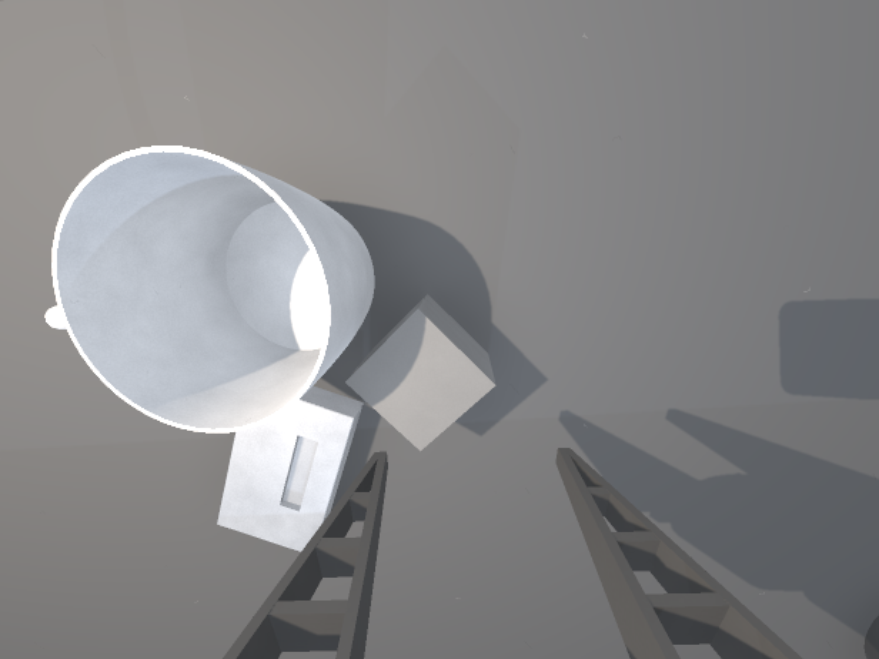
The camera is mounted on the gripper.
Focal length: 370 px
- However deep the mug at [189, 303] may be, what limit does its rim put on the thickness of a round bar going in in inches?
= 4
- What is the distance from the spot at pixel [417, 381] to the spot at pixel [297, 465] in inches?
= 4
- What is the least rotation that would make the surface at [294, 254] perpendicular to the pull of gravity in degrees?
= 0
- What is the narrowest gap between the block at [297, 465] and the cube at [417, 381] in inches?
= 1
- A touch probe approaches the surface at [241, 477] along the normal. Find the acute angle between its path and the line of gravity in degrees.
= 0
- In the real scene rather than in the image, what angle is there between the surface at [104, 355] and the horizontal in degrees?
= 90
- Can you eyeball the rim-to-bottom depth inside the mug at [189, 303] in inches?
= 3
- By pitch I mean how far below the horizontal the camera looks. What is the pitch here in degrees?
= 77
